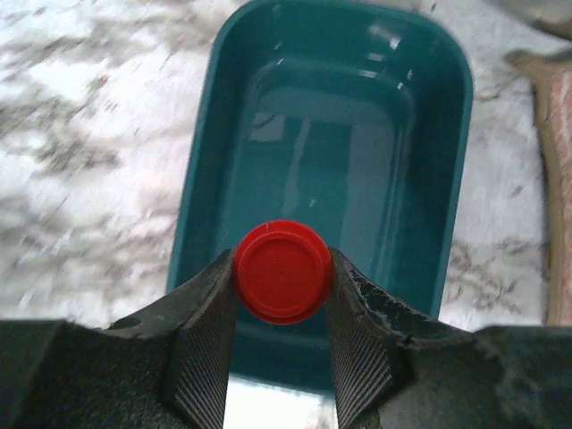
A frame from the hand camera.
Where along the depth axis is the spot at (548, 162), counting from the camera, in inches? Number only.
10.7
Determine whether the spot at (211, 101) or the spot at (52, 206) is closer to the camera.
spot at (211, 101)
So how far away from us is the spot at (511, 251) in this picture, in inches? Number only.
10.9
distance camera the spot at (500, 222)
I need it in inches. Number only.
10.9
